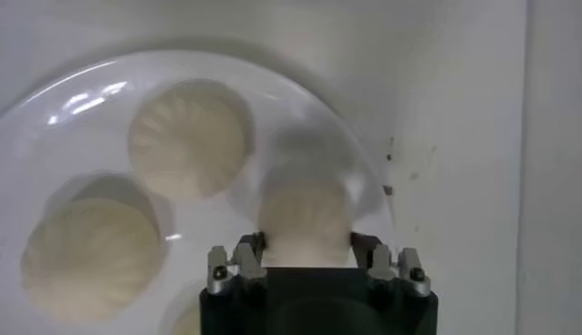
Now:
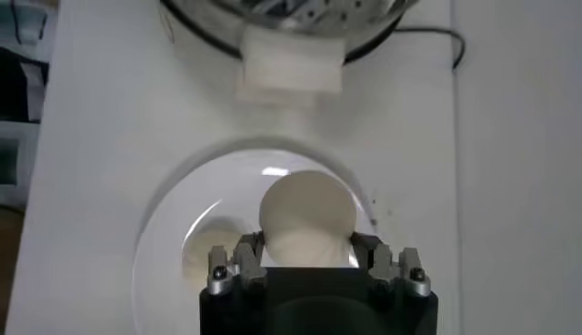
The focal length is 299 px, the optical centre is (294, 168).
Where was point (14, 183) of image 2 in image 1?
out of view
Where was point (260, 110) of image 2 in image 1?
out of view
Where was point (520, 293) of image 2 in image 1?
out of view
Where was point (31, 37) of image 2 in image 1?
out of view
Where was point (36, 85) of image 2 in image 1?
out of view
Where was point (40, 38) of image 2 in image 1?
out of view
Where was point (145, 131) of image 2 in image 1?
out of view
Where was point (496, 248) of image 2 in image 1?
out of view
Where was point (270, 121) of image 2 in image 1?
[209, 17]
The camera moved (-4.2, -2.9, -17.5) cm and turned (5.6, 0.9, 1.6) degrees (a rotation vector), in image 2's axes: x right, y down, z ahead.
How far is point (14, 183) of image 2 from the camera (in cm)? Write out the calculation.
In image 1: out of view, so can't triangulate
Estimated depth ≈ 78.9 cm
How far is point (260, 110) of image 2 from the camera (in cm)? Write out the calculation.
In image 1: out of view, so can't triangulate
Estimated depth ≈ 42.2 cm
